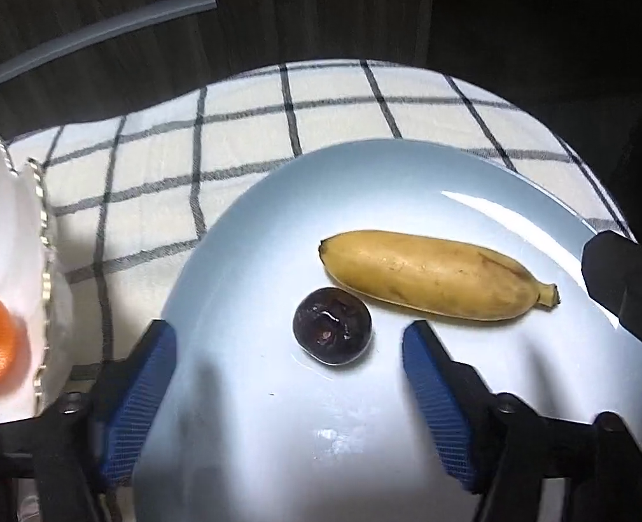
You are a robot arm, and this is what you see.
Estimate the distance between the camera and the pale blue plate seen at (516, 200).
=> 17.5 centimeters.
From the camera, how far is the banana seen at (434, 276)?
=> 14.5 centimeters.
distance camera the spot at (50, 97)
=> 56.6 centimeters.
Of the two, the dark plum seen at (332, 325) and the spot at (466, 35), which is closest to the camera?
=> The dark plum seen at (332, 325).
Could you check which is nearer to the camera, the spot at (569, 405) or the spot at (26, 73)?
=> The spot at (569, 405).
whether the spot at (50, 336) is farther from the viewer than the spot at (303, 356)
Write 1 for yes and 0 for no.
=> 0
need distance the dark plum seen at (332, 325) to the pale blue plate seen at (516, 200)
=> 11.2 centimeters.
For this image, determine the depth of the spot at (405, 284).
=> 14.8 centimeters.
